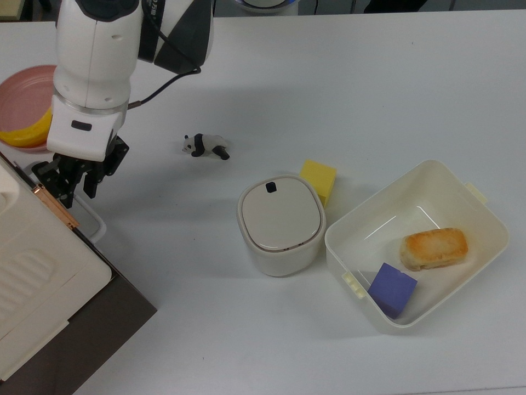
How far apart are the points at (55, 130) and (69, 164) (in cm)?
11.4
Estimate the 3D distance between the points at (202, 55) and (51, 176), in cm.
26.1
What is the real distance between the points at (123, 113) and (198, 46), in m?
0.13
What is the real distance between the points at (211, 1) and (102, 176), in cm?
30.7
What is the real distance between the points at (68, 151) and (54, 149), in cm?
1.6
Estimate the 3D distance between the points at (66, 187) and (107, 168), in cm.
6.8
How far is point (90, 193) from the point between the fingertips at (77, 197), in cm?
1.9
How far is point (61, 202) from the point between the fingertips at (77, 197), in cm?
3.3
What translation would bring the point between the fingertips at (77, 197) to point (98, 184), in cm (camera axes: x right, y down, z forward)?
3.1, -2.0, 0.2
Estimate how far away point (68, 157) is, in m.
0.64
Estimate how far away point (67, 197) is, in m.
0.72
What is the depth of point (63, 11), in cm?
50.3
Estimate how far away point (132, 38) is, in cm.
52.8
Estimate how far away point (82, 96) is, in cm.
56.0
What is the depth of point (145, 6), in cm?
58.5
